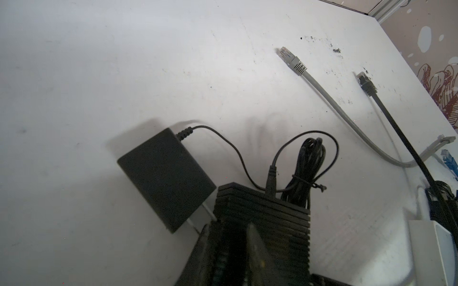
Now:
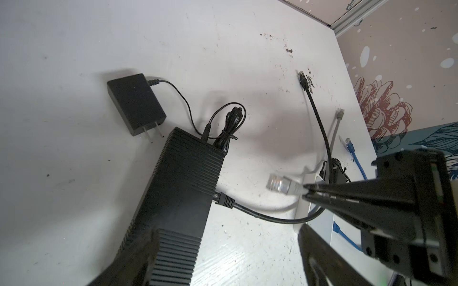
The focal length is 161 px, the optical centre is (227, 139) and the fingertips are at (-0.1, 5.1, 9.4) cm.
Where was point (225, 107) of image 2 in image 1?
[292, 142]
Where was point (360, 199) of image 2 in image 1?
out of view
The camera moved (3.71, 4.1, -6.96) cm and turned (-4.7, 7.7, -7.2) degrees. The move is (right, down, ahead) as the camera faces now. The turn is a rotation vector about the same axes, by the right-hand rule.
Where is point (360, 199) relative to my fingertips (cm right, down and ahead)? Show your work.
Same point in image 1: out of view, so can't triangulate
Depth ≈ 14.6 cm
Right of the camera ≈ 12.1 cm
Down from the camera ≈ 5.1 cm
From the fingertips = (right, down, depth) - fingertips = (12.1, 5.1, 14.6) - (-0.1, 5.1, 9.4) = (12.2, 0.0, 5.2) cm
Would closing now pinch that exact spot? no
